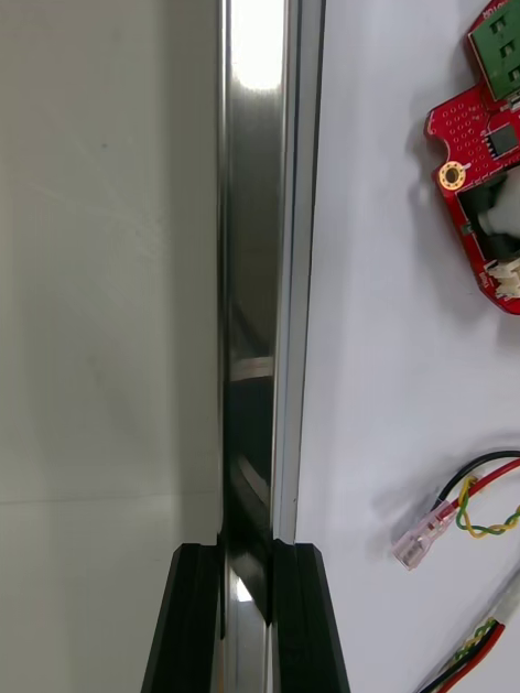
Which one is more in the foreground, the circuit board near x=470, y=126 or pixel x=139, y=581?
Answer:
The circuit board near x=470, y=126 is in front.
